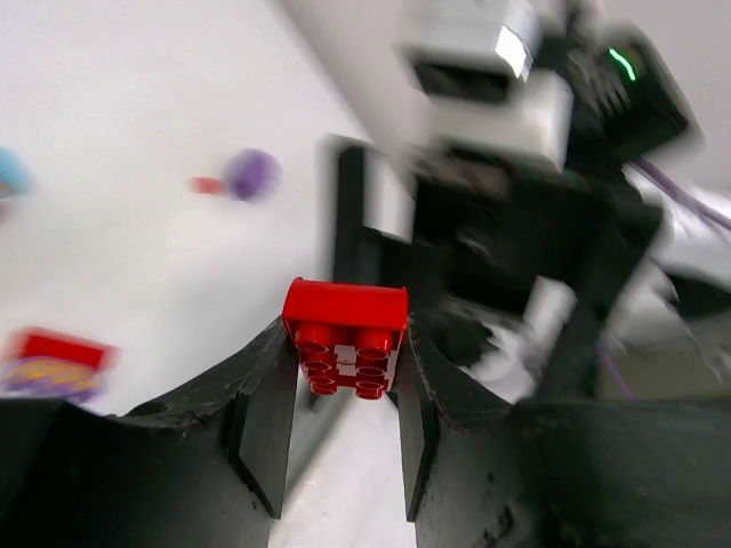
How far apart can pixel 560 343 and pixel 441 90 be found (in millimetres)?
112

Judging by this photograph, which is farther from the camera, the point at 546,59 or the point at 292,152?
the point at 292,152

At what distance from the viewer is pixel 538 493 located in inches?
1.30

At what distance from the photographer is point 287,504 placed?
1.470 feet

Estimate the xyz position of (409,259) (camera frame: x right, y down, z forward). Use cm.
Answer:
(2.2, -0.9, 22.7)

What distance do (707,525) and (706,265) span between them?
442mm

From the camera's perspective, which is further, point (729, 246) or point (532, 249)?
point (729, 246)

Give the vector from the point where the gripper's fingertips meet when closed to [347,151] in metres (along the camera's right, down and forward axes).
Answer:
(-0.002, -0.072, 0.045)

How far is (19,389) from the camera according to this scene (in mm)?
310

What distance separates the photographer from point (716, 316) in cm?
44.3

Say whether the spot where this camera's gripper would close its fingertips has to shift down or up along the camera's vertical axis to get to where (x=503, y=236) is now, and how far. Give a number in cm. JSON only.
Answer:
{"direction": "up", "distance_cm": 3.5}

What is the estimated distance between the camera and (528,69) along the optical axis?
6.12 inches

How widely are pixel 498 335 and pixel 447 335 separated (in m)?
0.063

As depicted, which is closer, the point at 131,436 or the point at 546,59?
the point at 131,436

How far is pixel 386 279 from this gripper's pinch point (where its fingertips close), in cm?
9.4

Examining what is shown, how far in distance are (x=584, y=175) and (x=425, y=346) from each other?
0.173 meters

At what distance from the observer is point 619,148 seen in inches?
8.78

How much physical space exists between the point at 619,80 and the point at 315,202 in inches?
18.80

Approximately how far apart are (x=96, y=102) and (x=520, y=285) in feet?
1.535

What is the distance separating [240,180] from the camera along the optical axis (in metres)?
0.522

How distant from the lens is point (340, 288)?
12.4 cm

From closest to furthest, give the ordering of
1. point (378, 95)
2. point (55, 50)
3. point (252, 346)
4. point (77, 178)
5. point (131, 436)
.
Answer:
point (131, 436), point (252, 346), point (77, 178), point (55, 50), point (378, 95)

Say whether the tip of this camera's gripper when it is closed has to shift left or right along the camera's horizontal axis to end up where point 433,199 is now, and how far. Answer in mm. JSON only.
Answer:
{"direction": "right", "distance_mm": 38}

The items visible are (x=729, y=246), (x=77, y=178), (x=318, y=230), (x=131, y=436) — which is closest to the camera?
(x=131, y=436)

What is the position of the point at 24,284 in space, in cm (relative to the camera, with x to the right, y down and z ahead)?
(-27.6, 0.5, 35.9)

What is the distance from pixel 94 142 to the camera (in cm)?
44.3

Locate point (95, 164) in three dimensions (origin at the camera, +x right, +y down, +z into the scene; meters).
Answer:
(-0.265, -0.111, 0.436)
